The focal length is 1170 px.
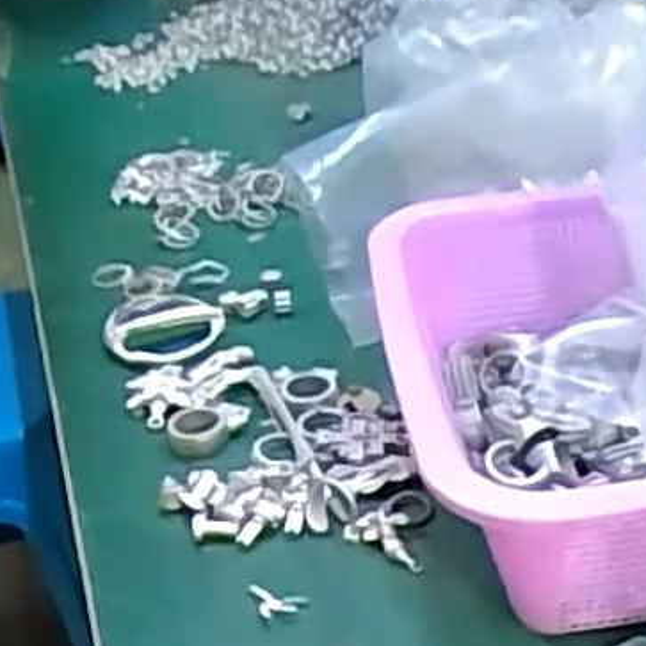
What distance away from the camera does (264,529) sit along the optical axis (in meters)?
0.449

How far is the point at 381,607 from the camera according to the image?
407 millimetres

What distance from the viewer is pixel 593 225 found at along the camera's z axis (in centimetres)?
51.2

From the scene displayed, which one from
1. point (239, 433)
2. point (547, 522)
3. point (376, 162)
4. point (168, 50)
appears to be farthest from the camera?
point (168, 50)

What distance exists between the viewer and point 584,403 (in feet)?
1.523

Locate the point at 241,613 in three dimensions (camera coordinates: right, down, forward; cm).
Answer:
(-2.9, 10.4, 41.7)

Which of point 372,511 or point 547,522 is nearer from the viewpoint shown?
point 547,522

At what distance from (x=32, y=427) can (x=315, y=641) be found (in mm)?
637

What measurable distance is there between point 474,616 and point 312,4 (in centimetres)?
71.3

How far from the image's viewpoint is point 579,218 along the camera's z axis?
510mm

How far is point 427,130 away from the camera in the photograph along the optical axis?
0.592 meters

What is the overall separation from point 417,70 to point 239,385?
0.223 meters

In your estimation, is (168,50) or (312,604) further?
(168,50)

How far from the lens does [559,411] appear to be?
0.458 meters

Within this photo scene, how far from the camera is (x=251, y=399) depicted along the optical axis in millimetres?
530

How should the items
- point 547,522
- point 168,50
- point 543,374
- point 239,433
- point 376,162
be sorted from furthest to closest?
point 168,50, point 376,162, point 239,433, point 543,374, point 547,522

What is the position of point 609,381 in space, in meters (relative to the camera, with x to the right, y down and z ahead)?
(0.116, 0.024, 0.470)

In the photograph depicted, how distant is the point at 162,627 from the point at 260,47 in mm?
619

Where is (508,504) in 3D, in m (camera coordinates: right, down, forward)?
(0.052, 0.051, 0.323)

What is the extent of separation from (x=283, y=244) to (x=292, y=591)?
0.940 ft

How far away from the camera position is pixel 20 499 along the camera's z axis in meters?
1.001

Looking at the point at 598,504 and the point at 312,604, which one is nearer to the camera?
the point at 598,504

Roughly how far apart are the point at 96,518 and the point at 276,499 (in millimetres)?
76
